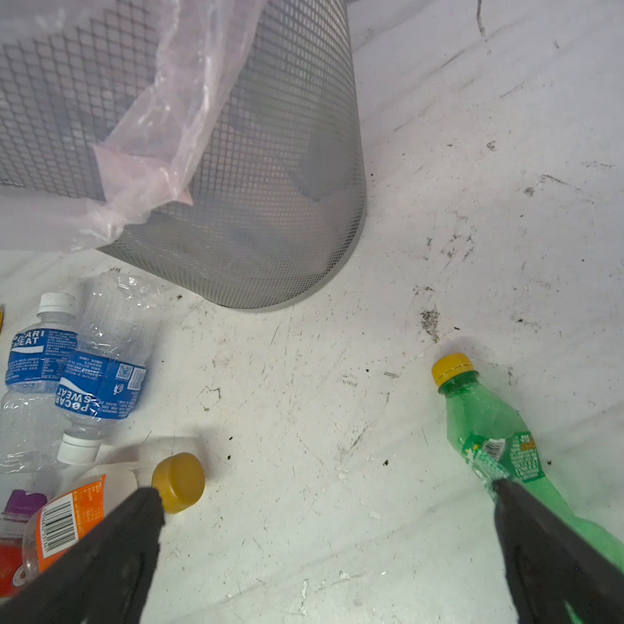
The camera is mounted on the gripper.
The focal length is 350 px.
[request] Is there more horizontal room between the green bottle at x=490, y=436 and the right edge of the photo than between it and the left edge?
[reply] no
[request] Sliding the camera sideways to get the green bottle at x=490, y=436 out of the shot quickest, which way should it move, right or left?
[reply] left
